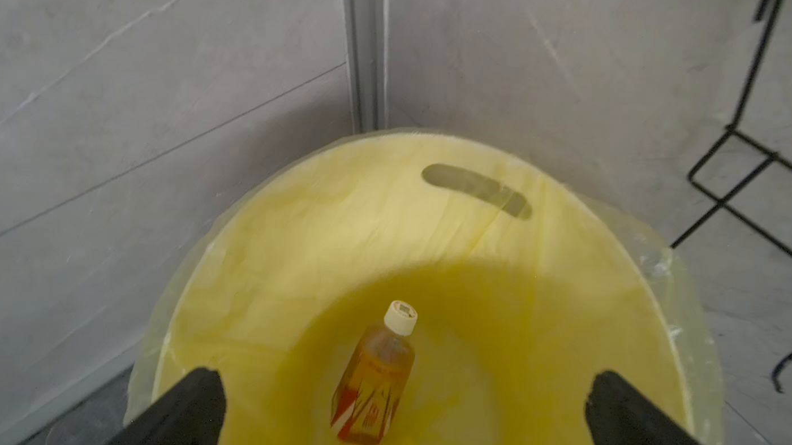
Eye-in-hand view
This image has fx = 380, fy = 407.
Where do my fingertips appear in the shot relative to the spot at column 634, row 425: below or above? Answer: above
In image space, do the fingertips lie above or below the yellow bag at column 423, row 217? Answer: below
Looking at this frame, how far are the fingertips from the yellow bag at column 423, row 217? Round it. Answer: 0.18 m
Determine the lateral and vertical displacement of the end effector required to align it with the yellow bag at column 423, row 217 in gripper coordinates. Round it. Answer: 0.02 m to the right, 0.06 m down
